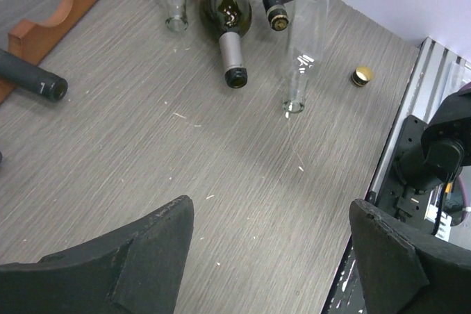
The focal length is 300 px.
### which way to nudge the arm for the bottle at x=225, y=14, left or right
Left

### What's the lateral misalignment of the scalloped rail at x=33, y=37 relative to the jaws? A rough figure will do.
270 millimeters left

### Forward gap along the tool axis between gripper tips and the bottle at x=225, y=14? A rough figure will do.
325 millimeters

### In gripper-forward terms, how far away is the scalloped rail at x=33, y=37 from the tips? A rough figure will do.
246 millimeters

